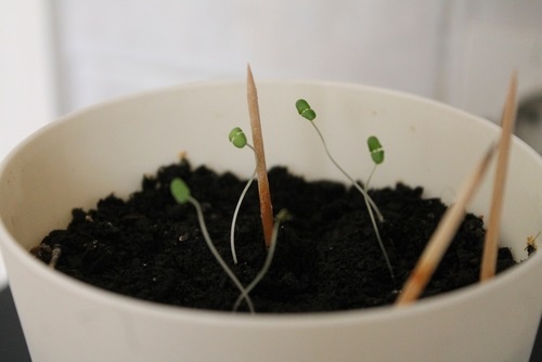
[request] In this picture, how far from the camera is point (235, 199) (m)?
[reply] 0.310
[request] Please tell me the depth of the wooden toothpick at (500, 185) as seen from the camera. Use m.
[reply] 0.213
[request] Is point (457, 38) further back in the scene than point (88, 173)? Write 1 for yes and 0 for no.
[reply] 1
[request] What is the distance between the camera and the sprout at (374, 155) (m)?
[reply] 0.263
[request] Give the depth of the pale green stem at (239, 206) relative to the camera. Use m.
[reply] 0.269
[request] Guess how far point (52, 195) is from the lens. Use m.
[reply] 0.286
